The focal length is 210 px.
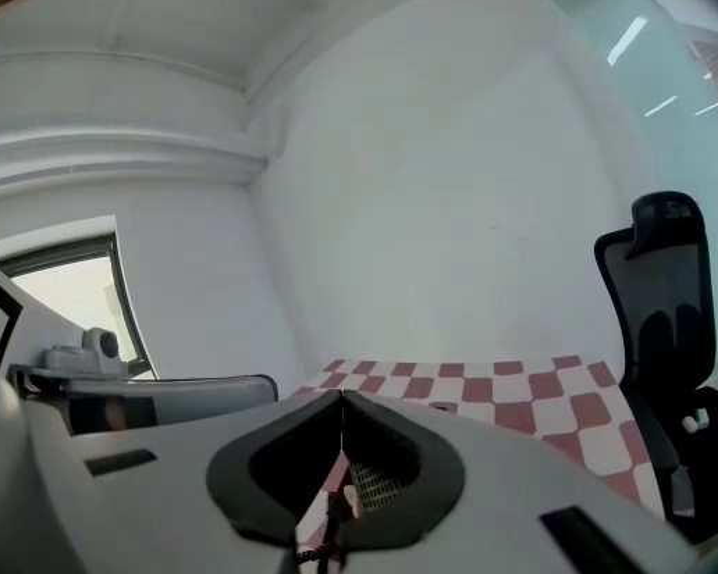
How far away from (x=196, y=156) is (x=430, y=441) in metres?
1.600

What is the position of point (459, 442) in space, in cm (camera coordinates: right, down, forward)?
(3.1, 4.6, 5.2)

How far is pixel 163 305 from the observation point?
3.064 ft

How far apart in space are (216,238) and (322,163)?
912 millimetres

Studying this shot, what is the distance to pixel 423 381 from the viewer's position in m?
0.505

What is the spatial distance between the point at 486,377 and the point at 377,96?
1335 millimetres

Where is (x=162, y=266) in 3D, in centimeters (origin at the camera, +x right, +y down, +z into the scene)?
(-117.7, -12.4, 95.5)

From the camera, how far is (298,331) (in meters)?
1.673

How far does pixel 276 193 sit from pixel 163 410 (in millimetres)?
1641

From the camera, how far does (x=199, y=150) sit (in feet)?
3.104

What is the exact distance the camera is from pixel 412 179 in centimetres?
96.5

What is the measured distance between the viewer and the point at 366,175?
106.6 cm

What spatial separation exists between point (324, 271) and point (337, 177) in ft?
1.972

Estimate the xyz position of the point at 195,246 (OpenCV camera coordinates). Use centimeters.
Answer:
(-108.8, -27.1, 115.5)

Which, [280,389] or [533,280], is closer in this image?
[533,280]

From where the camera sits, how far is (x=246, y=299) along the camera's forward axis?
1.430 meters

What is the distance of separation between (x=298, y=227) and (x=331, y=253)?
332 mm

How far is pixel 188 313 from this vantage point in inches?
41.67

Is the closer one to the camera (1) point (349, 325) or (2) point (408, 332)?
(2) point (408, 332)

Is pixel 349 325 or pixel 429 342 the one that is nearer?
pixel 429 342

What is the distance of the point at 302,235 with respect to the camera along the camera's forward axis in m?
1.388
